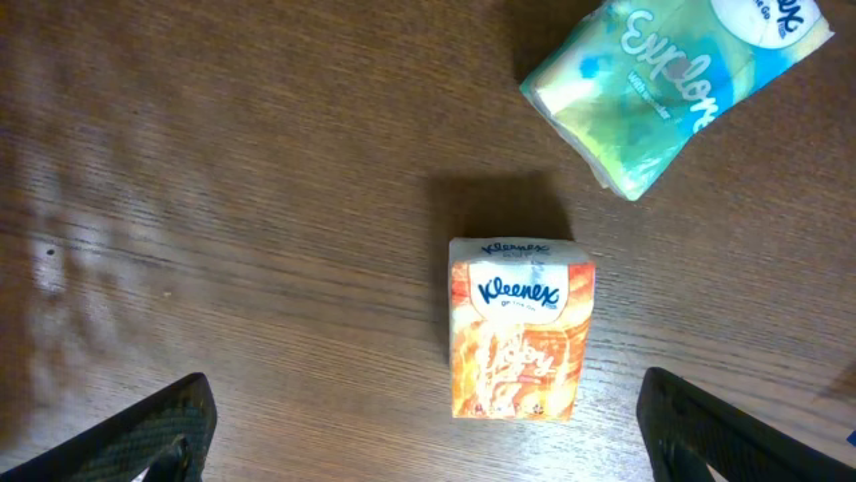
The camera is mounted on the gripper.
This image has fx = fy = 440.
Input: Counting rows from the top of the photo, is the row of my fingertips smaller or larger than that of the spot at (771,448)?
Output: Smaller
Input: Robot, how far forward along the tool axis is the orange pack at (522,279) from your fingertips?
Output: Approx. 2.4 in
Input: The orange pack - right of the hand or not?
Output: Yes
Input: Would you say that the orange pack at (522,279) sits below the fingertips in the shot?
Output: No
